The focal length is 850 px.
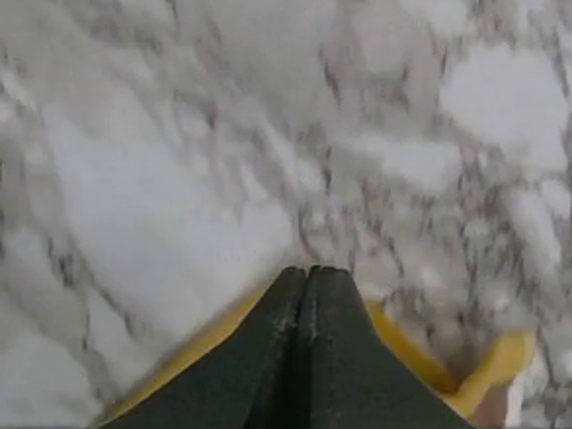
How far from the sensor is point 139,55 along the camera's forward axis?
9.19 inches

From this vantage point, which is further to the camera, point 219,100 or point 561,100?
point 561,100

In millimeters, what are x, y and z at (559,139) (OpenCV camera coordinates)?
(97, -27, 293)

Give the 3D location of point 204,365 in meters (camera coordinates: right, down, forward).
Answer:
(-0.009, 0.017, 0.100)

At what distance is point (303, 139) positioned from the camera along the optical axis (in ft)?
0.835

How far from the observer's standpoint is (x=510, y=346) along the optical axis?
28.6 cm

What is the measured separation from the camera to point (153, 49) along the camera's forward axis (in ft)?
0.770

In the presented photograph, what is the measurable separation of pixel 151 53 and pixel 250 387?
159 mm

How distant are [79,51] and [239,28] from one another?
0.046m

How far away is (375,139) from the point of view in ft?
0.867

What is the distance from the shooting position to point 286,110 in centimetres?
25.1

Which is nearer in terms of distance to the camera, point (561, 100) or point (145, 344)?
point (145, 344)

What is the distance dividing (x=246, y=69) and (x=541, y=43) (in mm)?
109

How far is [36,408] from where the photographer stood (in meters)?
0.232

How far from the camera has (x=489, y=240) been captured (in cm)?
28.5

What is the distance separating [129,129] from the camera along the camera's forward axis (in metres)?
0.235

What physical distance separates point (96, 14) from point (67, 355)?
0.092m

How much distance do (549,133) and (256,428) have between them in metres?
0.236

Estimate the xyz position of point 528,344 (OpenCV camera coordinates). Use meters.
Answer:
(0.085, 0.045, 0.293)

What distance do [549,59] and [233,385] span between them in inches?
9.10
